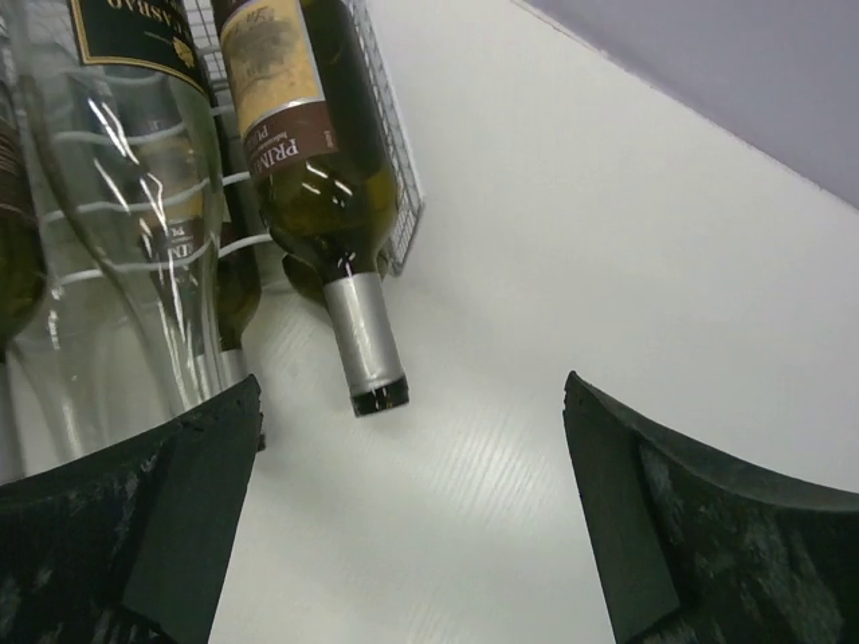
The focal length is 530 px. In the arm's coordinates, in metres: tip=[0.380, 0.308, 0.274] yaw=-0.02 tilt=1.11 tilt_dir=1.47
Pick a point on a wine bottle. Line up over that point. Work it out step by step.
Wine bottle: at (22, 262)
Where the gripper would land: (366, 429)
Error right in the image ≈ -0.168 m
Error up in the image ≈ 0.070 m
Image right, in the arm's axes = (cos(yaw), sin(yaw)) = (cos(-0.02), sin(-0.02)) = (1.000, -0.020)
Image up, in the arm's axes = (-sin(yaw), cos(yaw)) = (0.020, 1.000)
Move = error right * image right + error up * image up = -0.168 * (1.000, -0.020) + 0.070 * (0.020, 1.000) = (-0.167, 0.073) m
New position = tip + move = (0.380, 0.308) + (-0.167, 0.073) = (0.213, 0.381) m
Length of the move = sqrt((-0.167)^2 + 0.073^2) = 0.182 m
Lined up before moving (within 0.02 m)? 0.182 >= 0.02, so no
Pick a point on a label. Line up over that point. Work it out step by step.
Label: at (282, 110)
Where the gripper would land: (366, 429)
Error right in the image ≈ -0.052 m
Error up in the image ≈ 0.138 m
Image right, in the arm's axes = (cos(yaw), sin(yaw)) = (cos(-0.02), sin(-0.02)) = (1.000, -0.020)
Image up, in the arm's axes = (-sin(yaw), cos(yaw)) = (0.020, 1.000)
Move = error right * image right + error up * image up = -0.052 * (1.000, -0.020) + 0.138 * (0.020, 1.000) = (-0.049, 0.139) m
New position = tip + move = (0.380, 0.308) + (-0.049, 0.139) = (0.331, 0.447) m
Length of the move = sqrt((-0.049)^2 + 0.139^2) = 0.147 m
Lined up before moving (within 0.02 m)? 0.147 >= 0.02, so no
